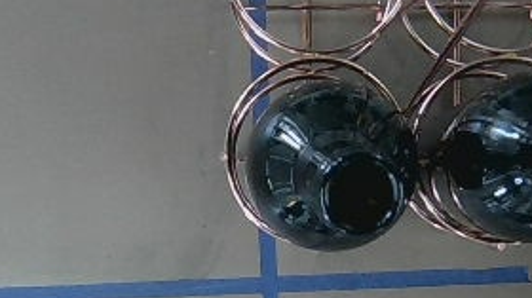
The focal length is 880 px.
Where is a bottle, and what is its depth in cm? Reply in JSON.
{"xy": [333, 162], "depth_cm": 26.7}
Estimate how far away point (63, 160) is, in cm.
52.3
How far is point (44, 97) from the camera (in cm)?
52.1
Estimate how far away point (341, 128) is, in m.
0.34
